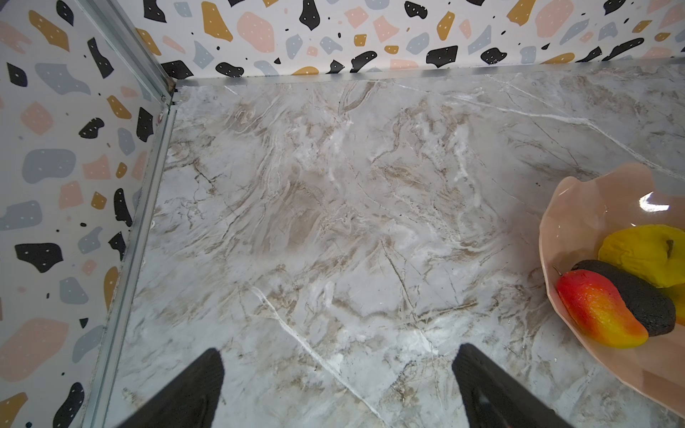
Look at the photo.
1. Which sits in front relative to the camera, pixel (166,269) or pixel (513,391)?
pixel (513,391)
2. For the log: distance between pixel (133,226) and pixel (498,134) in cm?
~61.0 centimetres
3. Could you tell me how far apart pixel (166,269) and pixel (193,37) really are in cm?
~35.4 centimetres
4. Roughly how far is pixel (478,131) from pixel (63,253) in the actual scene in cm?
~60.4 centimetres
5. Is pixel (478,131) at less than 60 centimetres from the camera?
yes
6. What depth would a depth sensor at the camera report for pixel (133,226) in cm?
~39.0 centimetres
